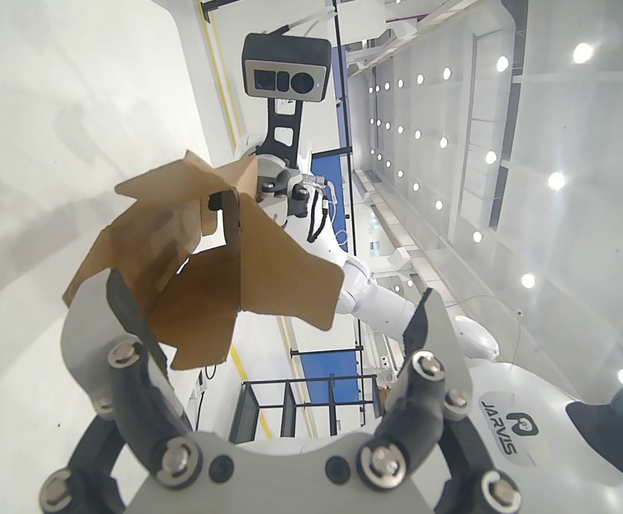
Checking: how far is the surface at <484, 269> from my camera right now, in cm? A rough figure will do. Say it as you would aloud. -> four hundred seventy-four centimetres
Are the camera and the surface at <135, 480> more than 60 centimetres apart? -> no
Camera-to-surface at <259, 415> range, in cm? A rough figure will do. Say it as you would aloud. -> two hundred thirty-seven centimetres
For this image, is the camera closer to the surface at <424, 2> or not, when compared with the surface at <108, 334>? -> no
What's the z-distance of the surface at <539, 171> from the camera, in cm? A rough figure will do. Say it as you would aloud. -> three hundred sixty-three centimetres
Estimate the distance that separates the surface at <259, 415> and the surface at <539, 171>. Answer in cm. A rough figure will do. Say it as you would aloud. -> four hundred thirty-seven centimetres
How much is the distance from the surface at <108, 334> to the surface at <484, 269>, in cm? A rough figure will do. Say it as you would aloud. -> five hundred fifty-one centimetres
please estimate depth for the surface at <331, 169>
Answer in cm. A rough figure will do. Say it as you would aloud. -> two hundred ninety-eight centimetres
